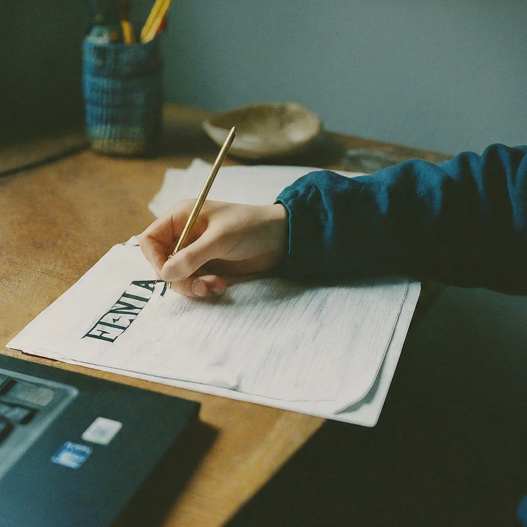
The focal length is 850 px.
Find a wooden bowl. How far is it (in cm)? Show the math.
Location: (264, 129)
Edge pixels: (205, 131), (321, 127)
Size in the image = sqrt((321 - 205)^2 + (131 - 127)^2) = 116 px
Actual size ≈ 13.4 cm
Distance from the camera = focal length * actual size / size in the image = 850 * 13.4 / 116 = 98.2 cm
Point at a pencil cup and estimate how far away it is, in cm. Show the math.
Location: (122, 97)
Edge pixels: (118, 44), (127, 155)
Size in the image = sqrt((127 - 118)^2 + (155 - 44)^2) = 111 px
Actual size ≈ 11.6 cm
Distance from the camera = focal length * actual size / size in the image = 850 * 11.6 / 111 = 88.8 cm
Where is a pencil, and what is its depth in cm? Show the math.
Location: (204, 193)
Edge pixels: (168, 286), (234, 126)
Size in the image = sqrt((234 - 168)^2 + (286 - 126)^2) = 173 px
Actual size ≈ 13.3 cm
Distance from the camera = focal length * actual size / size in the image = 850 * 13.3 / 173 = 65.3 cm
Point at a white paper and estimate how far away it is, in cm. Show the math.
Location: (232, 327)
Edge pixels: (58, 299), (400, 346)
Size in the image = sqrt((400 - 58)^2 + (346 - 299)^2) = 345 px
Actual size ≈ 24.5 cm
Distance from the camera = focal length * actual size / size in the image = 850 * 24.5 / 345 = 60.4 cm
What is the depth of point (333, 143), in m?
0.997
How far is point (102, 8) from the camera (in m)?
0.906
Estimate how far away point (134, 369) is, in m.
0.571
